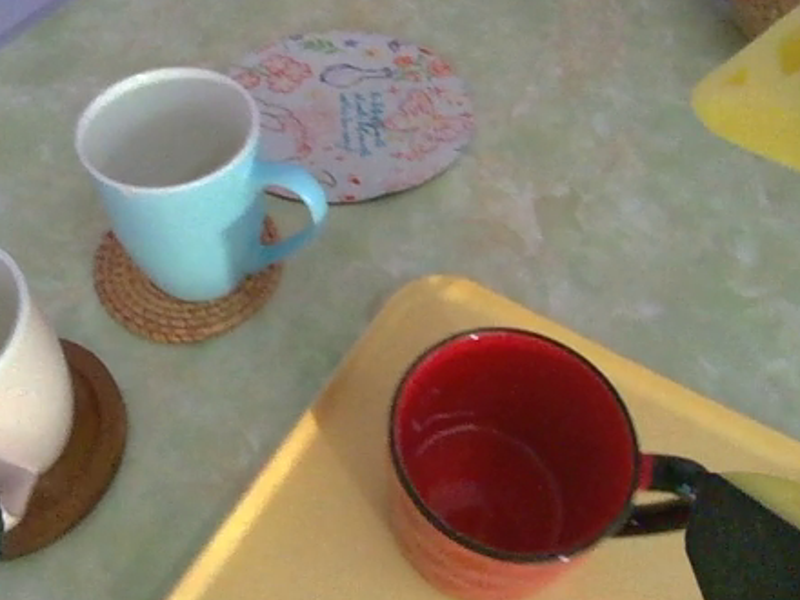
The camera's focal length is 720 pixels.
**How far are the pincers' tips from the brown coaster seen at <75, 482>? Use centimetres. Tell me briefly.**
27.2 centimeters from the fingertips.

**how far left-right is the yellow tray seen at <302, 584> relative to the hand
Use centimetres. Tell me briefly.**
1.6 centimeters to the left.

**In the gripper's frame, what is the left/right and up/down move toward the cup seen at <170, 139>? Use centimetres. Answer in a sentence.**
It's 9.1 centimeters to the left and 6.3 centimeters down in the gripper's frame.

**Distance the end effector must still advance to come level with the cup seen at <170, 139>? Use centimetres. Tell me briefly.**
Looks like 27.7 centimeters.

